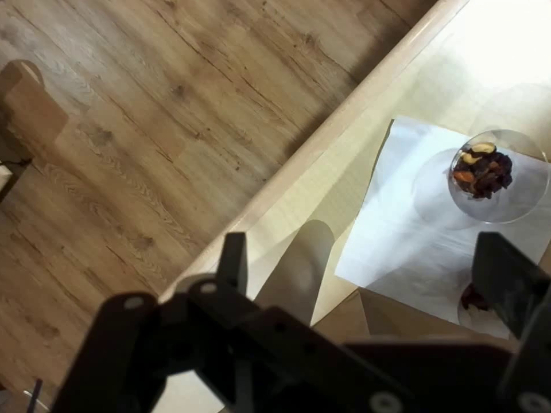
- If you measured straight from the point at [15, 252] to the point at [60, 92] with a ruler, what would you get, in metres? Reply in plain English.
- The straight-line distance between the point at [15, 252] and the point at [60, 92] is 0.614 m.
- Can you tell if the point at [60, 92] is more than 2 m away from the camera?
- no
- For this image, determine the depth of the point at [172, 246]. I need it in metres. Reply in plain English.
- The camera is separated from the point at [172, 246] by 1.416 m.
